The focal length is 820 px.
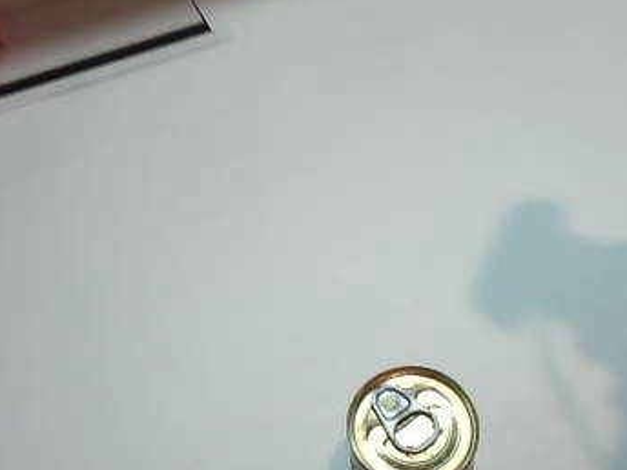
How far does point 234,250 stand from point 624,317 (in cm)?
22.5

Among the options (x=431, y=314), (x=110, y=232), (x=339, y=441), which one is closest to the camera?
(x=339, y=441)

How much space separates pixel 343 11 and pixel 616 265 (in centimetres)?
28.9

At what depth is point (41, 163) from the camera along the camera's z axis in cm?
55.1

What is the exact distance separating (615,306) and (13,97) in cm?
42.6

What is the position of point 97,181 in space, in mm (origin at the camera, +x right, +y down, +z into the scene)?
(-139, -35, 538)

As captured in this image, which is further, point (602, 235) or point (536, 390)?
point (602, 235)

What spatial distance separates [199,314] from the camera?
469 millimetres

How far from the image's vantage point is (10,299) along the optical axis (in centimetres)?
48.4

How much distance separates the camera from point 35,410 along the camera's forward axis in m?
0.439

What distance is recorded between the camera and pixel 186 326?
46.4 cm

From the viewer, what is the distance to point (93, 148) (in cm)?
55.6

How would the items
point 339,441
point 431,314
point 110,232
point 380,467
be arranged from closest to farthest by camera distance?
point 380,467 → point 339,441 → point 431,314 → point 110,232

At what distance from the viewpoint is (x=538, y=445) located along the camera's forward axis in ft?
1.339

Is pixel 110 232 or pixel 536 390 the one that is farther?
pixel 110 232

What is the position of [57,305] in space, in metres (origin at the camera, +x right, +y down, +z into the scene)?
(-0.147, 0.040, 0.479)

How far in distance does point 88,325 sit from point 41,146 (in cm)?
15.3

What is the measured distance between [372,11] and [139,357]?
0.326 meters

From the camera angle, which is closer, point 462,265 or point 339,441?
point 339,441

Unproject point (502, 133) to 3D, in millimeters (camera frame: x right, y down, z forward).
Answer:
(124, -67, 541)

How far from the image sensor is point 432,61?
1.932 feet

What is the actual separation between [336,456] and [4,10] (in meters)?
0.455

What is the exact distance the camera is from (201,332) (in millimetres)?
461
